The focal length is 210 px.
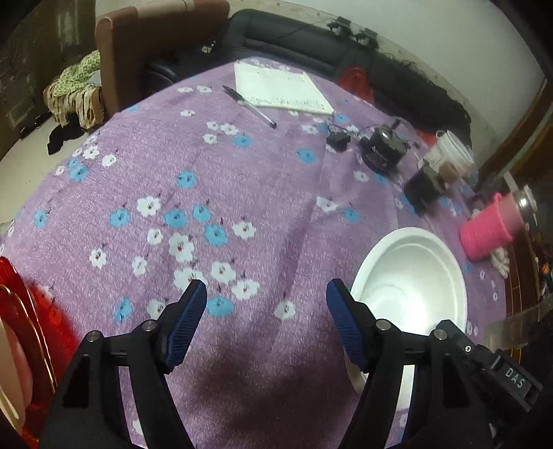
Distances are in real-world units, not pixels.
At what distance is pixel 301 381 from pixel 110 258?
0.193 m

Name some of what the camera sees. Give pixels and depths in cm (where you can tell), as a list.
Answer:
- notebook [276, 88]: 34.4 cm
- red dish [20, 331]
- pink knitted cup sleeve [487, 227]

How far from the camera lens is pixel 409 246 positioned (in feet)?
0.427

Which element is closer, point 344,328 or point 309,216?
point 344,328

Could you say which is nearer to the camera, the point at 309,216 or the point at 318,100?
the point at 309,216

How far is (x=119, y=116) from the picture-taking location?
22.7 centimetres

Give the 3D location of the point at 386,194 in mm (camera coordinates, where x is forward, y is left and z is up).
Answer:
(267, -171, 45)

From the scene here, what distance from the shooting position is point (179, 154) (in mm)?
220

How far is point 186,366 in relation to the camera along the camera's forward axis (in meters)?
0.127

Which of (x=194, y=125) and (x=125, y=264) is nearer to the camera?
(x=125, y=264)

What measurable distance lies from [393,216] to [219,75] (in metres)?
0.396

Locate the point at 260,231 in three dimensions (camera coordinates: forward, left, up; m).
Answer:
(0.197, 0.006, -0.005)

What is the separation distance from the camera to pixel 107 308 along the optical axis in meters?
0.130

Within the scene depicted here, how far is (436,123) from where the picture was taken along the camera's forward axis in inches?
35.10

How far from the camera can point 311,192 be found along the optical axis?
0.772 ft

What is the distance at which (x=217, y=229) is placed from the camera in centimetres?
18.8

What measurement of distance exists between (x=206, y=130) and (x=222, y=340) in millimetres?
239

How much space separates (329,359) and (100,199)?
0.268 m
